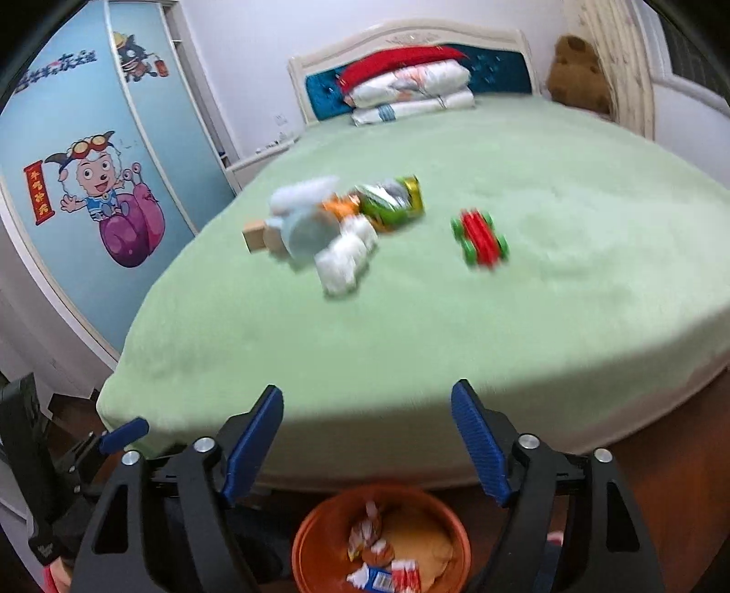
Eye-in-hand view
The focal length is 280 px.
| farther of the green snack bag at (393, 203) and the crumpled white tissue at (345, 260) | green snack bag |
| farther of the small wooden block at (253, 235) and the pale blue cup at (301, 233) | small wooden block |
| farther of the spot at (172, 427) and the orange bin at (310, 543) | orange bin at (310, 543) |
| farther of the spot at (230, 429) and the spot at (330, 300) | spot at (330, 300) |
| farther of the spot at (133, 397) and the spot at (280, 360) | spot at (133, 397) |
